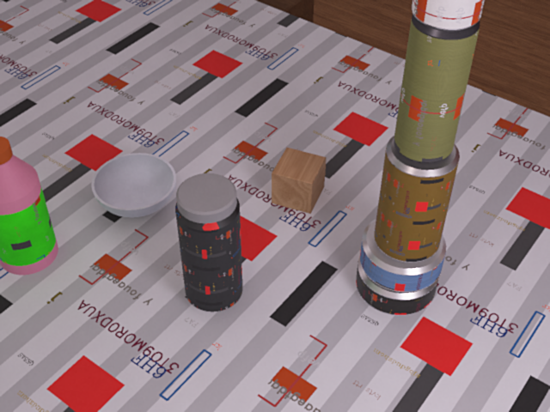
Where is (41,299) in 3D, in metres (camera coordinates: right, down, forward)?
(-0.245, 0.099, 0.817)

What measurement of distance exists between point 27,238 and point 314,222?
31.7cm

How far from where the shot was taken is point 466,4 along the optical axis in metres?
0.570

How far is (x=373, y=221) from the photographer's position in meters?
0.804

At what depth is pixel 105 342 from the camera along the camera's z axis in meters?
0.779

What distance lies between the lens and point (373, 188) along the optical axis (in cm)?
94.1

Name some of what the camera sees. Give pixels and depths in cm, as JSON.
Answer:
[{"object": "can", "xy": [413, 204], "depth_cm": 70.3}, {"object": "cube", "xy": [298, 179], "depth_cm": 87.9}]

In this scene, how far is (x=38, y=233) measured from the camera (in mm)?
813

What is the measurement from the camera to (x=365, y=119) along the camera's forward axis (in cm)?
103.5

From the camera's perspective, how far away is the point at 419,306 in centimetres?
79.7

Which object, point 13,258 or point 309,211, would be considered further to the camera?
point 309,211

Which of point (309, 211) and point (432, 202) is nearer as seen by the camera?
point (432, 202)

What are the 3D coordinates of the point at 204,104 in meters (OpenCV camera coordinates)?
(-0.097, -0.139, 1.057)

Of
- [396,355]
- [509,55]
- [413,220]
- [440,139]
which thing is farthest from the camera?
[509,55]

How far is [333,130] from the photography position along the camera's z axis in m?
1.018

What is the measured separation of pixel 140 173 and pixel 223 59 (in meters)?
0.274

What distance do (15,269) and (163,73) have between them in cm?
39.4

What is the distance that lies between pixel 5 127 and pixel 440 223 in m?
0.597
